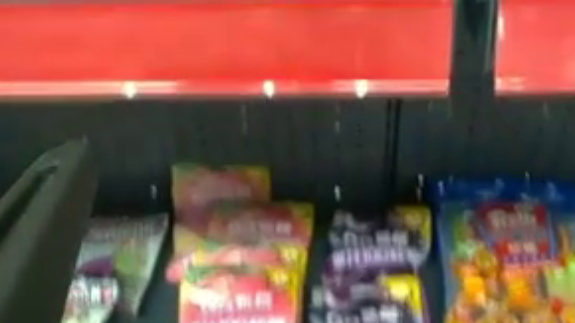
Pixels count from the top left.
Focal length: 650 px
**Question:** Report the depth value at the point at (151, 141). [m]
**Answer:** 0.721

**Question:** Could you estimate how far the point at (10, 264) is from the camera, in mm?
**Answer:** 93

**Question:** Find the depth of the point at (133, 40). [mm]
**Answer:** 277

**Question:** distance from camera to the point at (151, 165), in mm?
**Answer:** 744

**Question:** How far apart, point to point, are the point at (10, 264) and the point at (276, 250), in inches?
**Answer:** 23.4

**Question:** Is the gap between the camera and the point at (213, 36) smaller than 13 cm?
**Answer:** No

